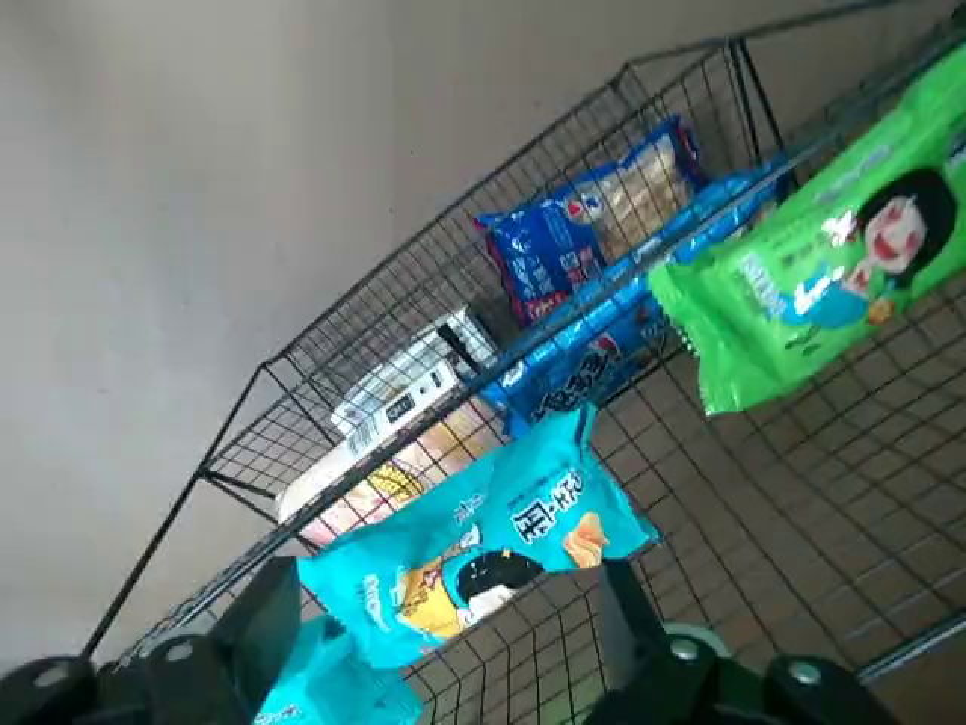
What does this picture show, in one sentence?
A gripper is at a black wire rack that holds colorful snack bags and other packaged goods, with a plain pale surface behind it.
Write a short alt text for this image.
Packaged snacks on a black wire rack, seen from a gripper's camera.
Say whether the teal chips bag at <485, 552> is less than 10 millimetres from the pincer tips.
no
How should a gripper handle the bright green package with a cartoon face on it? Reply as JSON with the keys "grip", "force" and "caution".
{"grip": "close the fingers around the middle of the package", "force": "gentle", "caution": "avoid crushing the contents or snagging the wrapper on the wire"}
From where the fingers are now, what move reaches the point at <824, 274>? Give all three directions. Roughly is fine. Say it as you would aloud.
right one hundred three millimetres / up seventy-nine millimetres / forward fifteen millimetres
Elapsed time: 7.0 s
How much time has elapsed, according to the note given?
7.0 seconds
